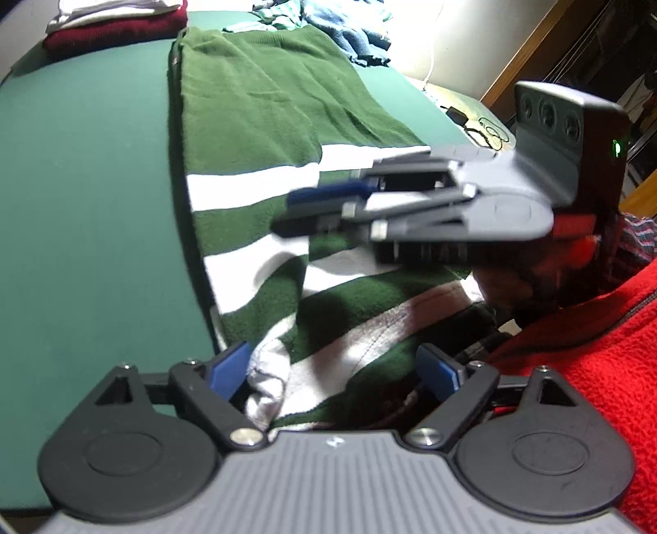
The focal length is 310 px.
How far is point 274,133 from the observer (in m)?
0.260

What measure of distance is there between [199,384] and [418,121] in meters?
0.470

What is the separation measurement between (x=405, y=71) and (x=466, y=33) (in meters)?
0.318

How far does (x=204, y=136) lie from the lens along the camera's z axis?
0.723ft

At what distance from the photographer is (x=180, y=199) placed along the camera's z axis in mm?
203

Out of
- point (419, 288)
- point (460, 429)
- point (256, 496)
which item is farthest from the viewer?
point (419, 288)

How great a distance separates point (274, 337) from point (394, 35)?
1019 mm

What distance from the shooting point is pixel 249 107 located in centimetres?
27.1

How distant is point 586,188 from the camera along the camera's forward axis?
10.9cm

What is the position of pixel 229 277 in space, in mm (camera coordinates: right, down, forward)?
(-65, 2, 175)

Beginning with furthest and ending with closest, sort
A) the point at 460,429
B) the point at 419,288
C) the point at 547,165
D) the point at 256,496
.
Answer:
the point at 419,288, the point at 547,165, the point at 460,429, the point at 256,496

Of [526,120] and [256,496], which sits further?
[526,120]

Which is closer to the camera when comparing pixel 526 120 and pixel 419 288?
pixel 526 120

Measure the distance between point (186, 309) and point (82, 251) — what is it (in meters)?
0.091

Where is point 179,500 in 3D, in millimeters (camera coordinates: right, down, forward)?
(-28, 40, 37)

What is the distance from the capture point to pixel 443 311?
0.705 feet

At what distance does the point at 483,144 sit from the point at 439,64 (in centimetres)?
41.6

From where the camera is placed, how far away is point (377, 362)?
7.11 inches

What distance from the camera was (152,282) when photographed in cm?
16.6

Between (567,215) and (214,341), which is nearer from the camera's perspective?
(567,215)

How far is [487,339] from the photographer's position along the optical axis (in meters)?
0.215

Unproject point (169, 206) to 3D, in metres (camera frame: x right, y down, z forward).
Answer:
(-0.124, -0.050, 0.197)

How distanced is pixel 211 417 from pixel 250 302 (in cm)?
11.0
